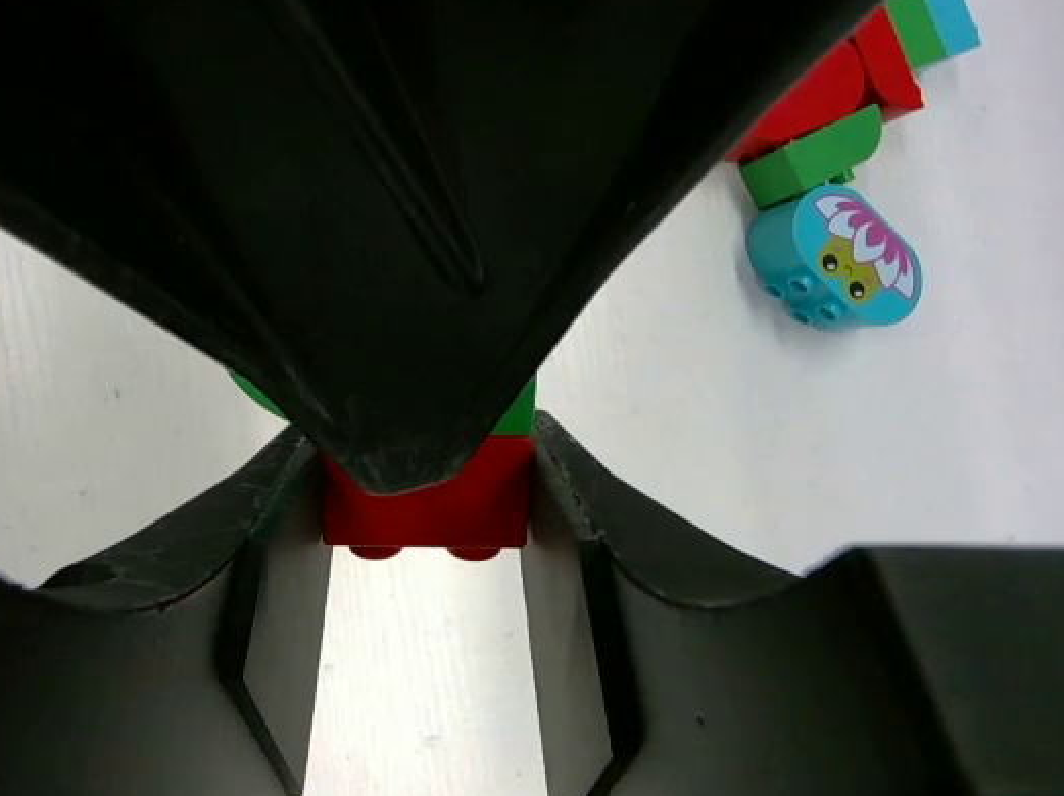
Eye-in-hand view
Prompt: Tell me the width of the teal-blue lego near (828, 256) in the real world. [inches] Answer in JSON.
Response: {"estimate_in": 2.5}

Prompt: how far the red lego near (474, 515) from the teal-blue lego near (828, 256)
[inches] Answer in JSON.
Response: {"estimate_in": 9.4}

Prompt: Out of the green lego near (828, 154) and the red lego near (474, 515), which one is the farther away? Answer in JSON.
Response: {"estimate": "green lego"}

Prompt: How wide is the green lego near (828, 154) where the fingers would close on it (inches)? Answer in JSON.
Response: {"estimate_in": 0.8}

